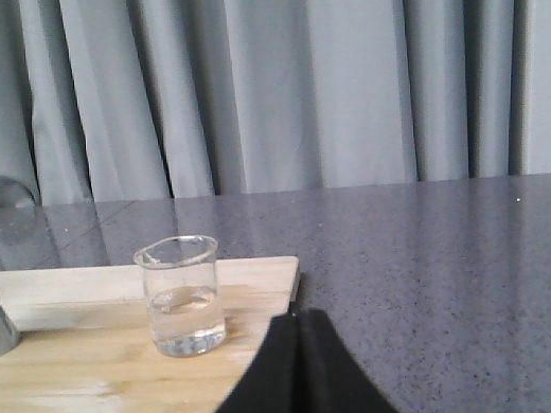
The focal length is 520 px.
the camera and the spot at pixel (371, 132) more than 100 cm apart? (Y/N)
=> N
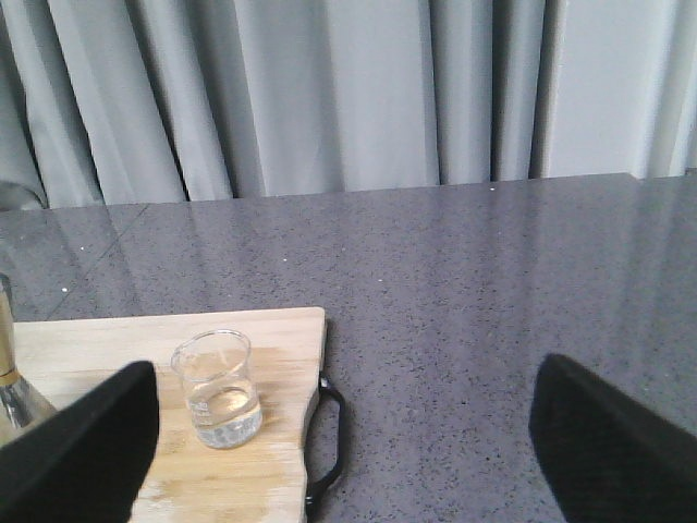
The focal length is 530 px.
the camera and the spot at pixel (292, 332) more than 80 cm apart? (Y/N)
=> N
